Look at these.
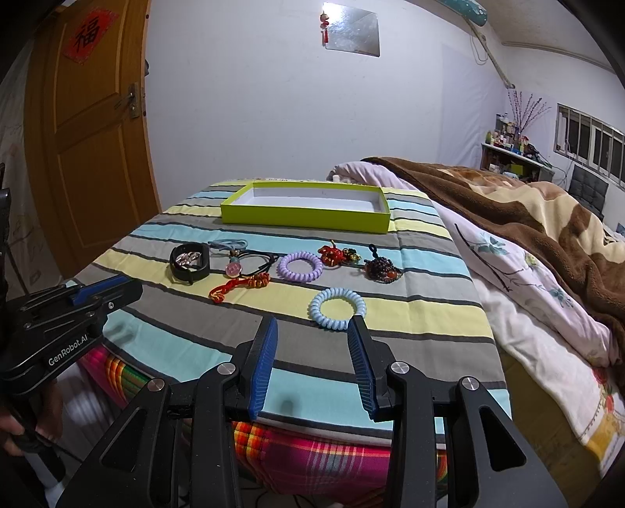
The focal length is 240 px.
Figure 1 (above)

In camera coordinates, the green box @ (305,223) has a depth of thirty-seven centimetres.
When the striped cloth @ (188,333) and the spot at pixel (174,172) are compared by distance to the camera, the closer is the striped cloth @ (188,333).
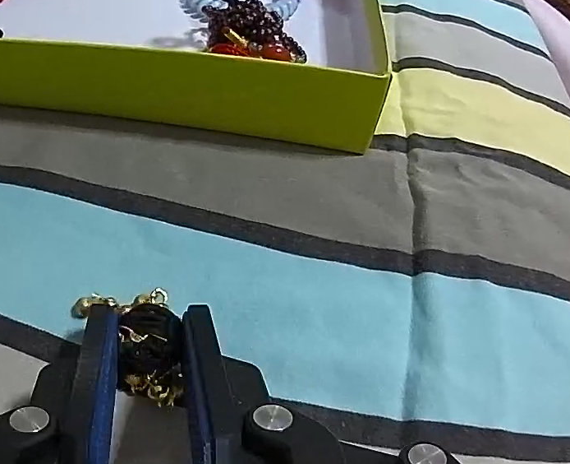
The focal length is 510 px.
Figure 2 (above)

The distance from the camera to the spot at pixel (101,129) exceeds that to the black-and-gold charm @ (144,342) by five centimetres.
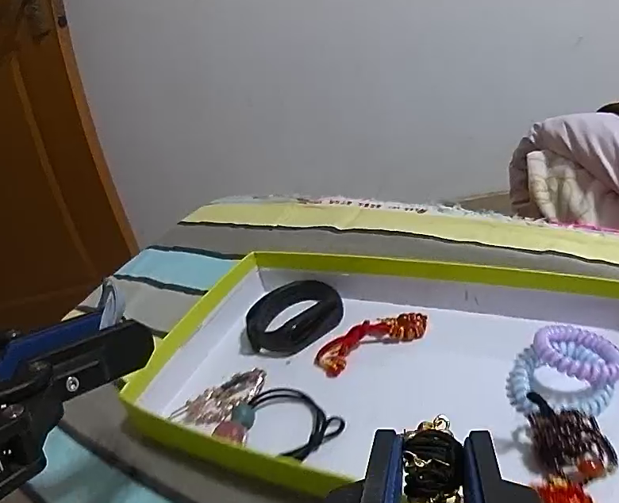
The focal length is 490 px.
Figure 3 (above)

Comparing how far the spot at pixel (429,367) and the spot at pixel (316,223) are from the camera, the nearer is the spot at pixel (429,367).
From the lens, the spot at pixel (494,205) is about one hundred thirty-five centimetres away.
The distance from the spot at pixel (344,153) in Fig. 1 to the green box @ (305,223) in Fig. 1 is one hundred thirty-one centimetres.
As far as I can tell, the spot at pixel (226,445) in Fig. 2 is eight centimetres from the camera.
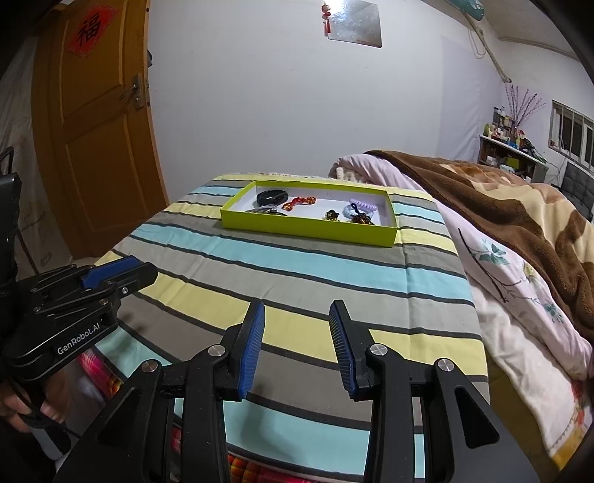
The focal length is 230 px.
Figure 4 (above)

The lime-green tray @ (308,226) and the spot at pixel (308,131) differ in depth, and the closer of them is the lime-green tray @ (308,226).
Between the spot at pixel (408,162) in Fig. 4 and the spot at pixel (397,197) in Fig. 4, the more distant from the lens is the spot at pixel (408,162) in Fig. 4.
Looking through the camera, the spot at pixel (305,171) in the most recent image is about one hundred forty-seven centimetres away.
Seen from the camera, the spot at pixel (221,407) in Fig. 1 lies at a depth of six centimetres.
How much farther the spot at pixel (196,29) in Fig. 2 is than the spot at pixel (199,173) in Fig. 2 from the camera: five centimetres.
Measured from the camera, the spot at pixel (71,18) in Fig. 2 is twenty centimetres away.
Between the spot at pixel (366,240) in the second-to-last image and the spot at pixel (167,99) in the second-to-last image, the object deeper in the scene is the spot at pixel (167,99) in the second-to-last image.
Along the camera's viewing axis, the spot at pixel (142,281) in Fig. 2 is fourteen centimetres out.
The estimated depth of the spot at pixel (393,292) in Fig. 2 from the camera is fifteen centimetres.
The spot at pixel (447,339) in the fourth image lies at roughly eighteen centimetres from the camera.
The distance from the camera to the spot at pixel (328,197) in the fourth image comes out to forty-five centimetres.
